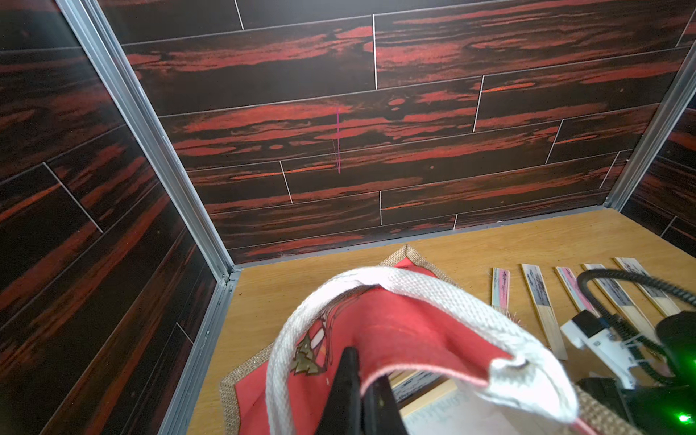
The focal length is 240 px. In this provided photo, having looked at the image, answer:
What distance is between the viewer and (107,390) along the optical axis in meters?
0.358

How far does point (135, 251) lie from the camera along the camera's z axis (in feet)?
1.422

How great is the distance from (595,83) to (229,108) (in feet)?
2.576

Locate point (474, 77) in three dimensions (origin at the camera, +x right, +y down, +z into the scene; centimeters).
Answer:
(24.1, -27.6, 50.0)

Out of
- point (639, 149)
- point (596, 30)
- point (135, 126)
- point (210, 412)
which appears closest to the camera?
point (210, 412)

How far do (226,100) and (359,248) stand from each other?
1.457ft

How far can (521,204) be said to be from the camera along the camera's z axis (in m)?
0.706

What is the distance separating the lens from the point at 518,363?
0.087m

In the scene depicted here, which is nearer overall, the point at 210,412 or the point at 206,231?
the point at 210,412

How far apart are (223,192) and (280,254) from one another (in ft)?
0.714

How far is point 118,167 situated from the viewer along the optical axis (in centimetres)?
41.7

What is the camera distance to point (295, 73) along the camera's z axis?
454 millimetres

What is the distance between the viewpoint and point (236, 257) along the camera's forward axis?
682 mm

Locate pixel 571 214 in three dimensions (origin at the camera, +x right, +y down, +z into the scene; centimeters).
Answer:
(63.4, -1.9, 72.1)

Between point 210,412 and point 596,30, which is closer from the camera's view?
point 210,412

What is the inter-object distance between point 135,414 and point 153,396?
3.8 centimetres

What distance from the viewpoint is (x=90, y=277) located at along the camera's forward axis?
355mm

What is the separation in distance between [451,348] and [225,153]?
55.8 centimetres

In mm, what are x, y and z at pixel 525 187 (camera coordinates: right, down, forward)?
(467, -85, 676)

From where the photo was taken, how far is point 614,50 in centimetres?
50.9

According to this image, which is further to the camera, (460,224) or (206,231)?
(460,224)

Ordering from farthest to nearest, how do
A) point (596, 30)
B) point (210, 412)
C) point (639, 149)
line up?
point (639, 149), point (596, 30), point (210, 412)

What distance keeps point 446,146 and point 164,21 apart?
568 mm
